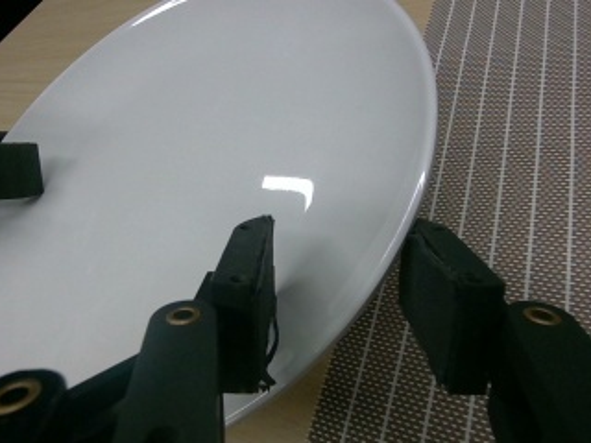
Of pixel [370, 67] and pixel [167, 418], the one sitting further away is pixel [370, 67].
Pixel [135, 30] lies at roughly 19.8 centimeters from the camera.
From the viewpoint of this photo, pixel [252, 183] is 14.3 centimeters away.
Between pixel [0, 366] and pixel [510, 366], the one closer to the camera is pixel [510, 366].
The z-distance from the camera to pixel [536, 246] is 15.1 centimeters.
